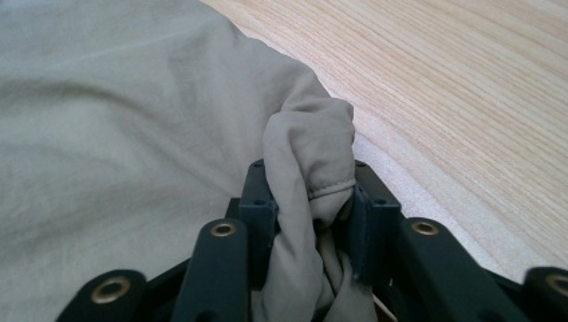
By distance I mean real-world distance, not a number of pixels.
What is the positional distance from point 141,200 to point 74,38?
12.2 centimetres

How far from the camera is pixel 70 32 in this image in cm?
16.1

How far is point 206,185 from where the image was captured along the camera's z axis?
10.3cm

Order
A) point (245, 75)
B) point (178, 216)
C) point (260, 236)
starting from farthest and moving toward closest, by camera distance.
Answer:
1. point (245, 75)
2. point (178, 216)
3. point (260, 236)

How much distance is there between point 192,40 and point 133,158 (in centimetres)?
7.1

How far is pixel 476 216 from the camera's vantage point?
0.353 feet

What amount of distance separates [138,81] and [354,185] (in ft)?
0.355

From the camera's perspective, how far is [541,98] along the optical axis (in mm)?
128

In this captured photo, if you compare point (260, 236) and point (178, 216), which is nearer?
point (260, 236)

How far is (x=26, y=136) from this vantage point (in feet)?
0.397

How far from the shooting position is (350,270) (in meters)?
0.081

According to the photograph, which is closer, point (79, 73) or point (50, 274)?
point (50, 274)

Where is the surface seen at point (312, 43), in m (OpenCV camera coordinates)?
(0.015, -0.062, 0.153)

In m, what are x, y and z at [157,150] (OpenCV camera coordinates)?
(-0.049, -0.004, 0.112)

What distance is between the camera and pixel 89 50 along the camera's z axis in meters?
0.155

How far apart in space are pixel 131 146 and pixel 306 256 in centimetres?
8.2

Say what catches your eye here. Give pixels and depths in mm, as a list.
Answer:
- gathered cloth (308, 167): 84 mm

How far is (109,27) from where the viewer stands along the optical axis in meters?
0.162
